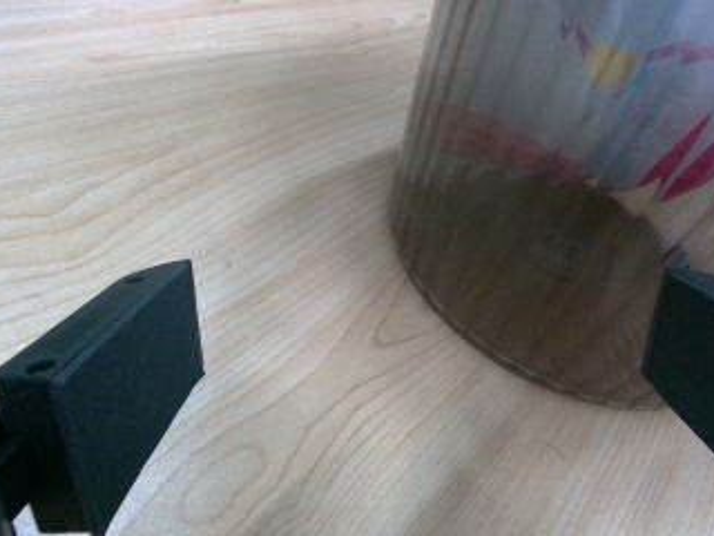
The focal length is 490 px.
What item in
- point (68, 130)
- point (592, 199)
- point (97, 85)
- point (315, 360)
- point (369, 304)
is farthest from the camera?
point (97, 85)

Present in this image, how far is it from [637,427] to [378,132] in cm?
19.2

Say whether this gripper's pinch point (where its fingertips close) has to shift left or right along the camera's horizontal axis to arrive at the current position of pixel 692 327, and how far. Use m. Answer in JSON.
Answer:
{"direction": "right", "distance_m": 0.044}

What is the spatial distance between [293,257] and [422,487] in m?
0.096

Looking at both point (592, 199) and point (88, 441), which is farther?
point (592, 199)

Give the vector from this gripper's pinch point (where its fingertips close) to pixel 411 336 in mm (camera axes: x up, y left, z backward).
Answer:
(-17, -6, -63)

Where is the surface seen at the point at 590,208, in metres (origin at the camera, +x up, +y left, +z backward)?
(0.016, -0.065, -0.131)

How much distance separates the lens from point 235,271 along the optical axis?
0.592ft

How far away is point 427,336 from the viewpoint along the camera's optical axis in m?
0.177

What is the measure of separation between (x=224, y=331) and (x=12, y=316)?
0.062 m

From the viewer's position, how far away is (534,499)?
141mm

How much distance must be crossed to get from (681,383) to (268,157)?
196 millimetres

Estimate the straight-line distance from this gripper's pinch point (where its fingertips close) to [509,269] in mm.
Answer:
55

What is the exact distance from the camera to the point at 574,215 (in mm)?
134

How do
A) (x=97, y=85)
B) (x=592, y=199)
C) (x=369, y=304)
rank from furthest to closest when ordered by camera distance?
(x=97, y=85) > (x=369, y=304) > (x=592, y=199)

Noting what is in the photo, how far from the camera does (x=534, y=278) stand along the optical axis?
0.150 metres

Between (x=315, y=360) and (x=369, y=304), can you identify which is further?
(x=369, y=304)

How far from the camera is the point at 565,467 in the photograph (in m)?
0.150

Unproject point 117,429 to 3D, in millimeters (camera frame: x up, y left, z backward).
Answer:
(-24, 35, -72)

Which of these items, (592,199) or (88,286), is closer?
(592,199)

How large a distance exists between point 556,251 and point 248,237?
0.377 feet

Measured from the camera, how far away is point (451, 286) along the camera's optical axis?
0.572 feet

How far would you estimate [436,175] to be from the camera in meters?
0.168

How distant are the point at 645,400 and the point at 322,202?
15.0cm

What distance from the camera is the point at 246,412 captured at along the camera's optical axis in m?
0.143

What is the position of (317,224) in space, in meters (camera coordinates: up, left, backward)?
(0.019, 0.016, -0.208)

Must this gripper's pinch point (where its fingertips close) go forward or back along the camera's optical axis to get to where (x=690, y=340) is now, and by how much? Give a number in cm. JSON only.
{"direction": "back", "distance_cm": 3.1}
